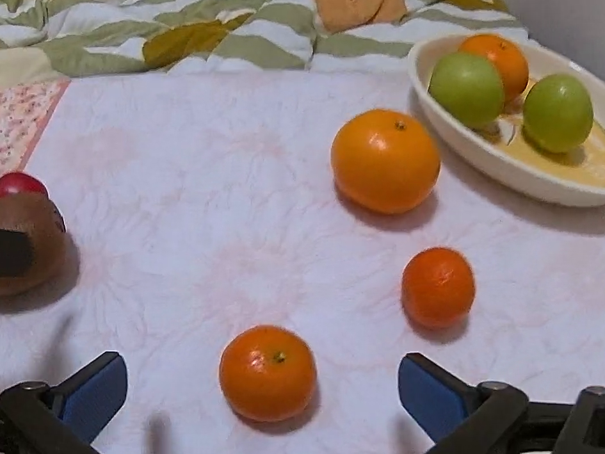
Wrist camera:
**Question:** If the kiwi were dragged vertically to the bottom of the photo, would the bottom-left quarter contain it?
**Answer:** yes

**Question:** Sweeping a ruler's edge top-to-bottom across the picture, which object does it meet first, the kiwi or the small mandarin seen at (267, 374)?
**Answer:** the kiwi

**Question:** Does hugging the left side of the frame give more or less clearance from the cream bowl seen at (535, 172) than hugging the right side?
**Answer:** more

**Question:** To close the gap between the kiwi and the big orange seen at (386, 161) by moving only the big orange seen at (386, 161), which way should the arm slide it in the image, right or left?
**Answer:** left

